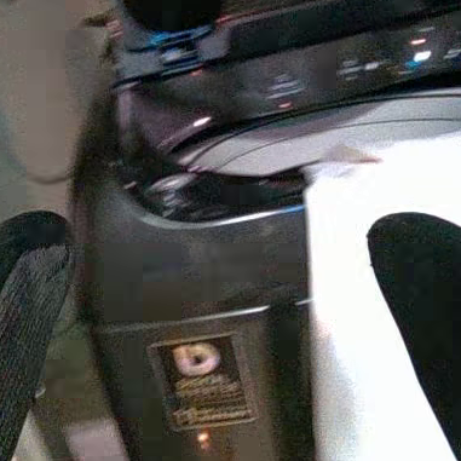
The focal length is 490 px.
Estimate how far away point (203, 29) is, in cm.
52.9
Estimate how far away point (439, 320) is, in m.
0.080
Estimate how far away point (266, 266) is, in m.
0.250
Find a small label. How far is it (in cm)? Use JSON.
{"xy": [201, 373], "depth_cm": 27.1}
